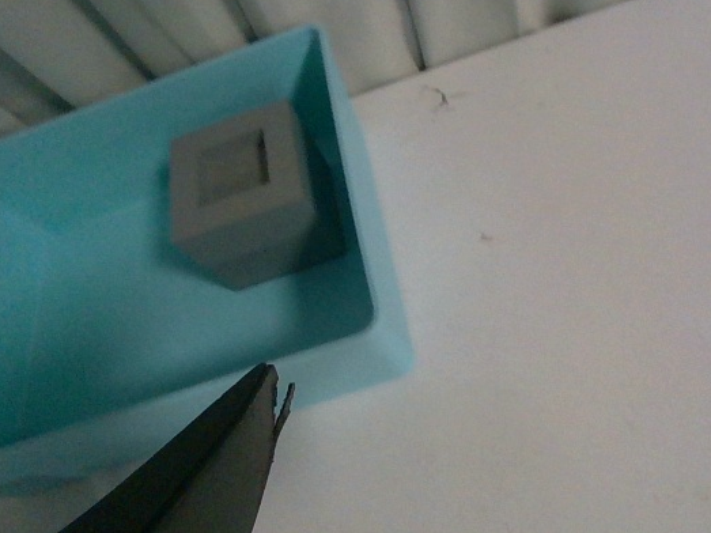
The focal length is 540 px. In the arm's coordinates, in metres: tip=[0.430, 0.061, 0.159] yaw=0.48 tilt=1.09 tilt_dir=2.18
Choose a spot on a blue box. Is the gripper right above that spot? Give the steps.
Blue box: at (120, 341)
Going straight down, the gripper lands at: (548, 508)
Gap right in the image ≈ -0.315 m
Gap up in the image ≈ 0.121 m
Image right, in the arm's axes = (cos(yaw), sin(yaw)) = (cos(0.48), sin(0.48)) = (0.887, 0.462)
Image up, in the arm's axes = (-sin(yaw), cos(yaw)) = (-0.462, 0.887)
Move = gap right × image right + gap up × image up = -0.315 × (0.887, 0.462) + 0.121 × (-0.462, 0.887) = (-0.335, -0.038) m
New position = tip + move = (0.430, 0.061) + (-0.335, -0.038) = (0.095, 0.023) m
Length of the move = √((-0.335)² + (-0.038)²) = 0.337 m
Lined up (within 0.02 m)? 0.337 ≥ 0.02, so no
